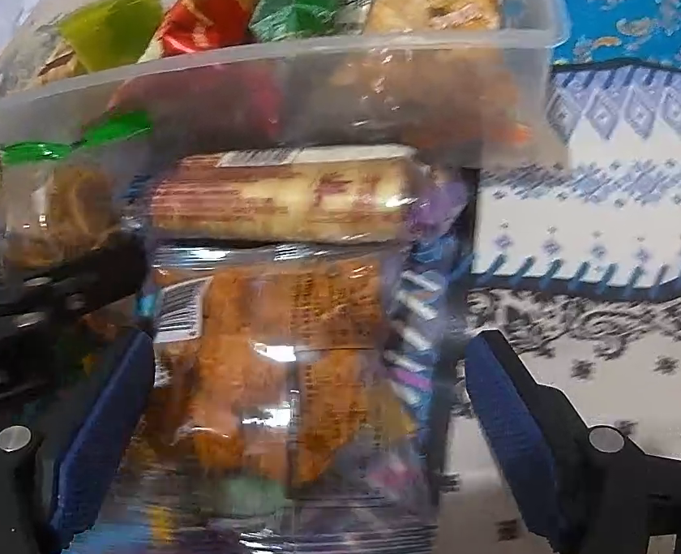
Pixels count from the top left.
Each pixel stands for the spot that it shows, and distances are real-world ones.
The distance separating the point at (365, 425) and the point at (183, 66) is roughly 5.0 inches.
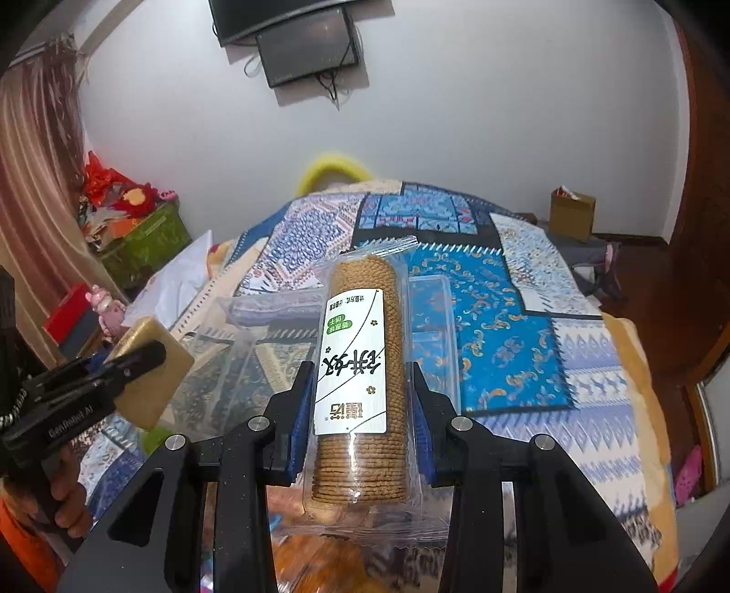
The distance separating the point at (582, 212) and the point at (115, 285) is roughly 94.3 inches.
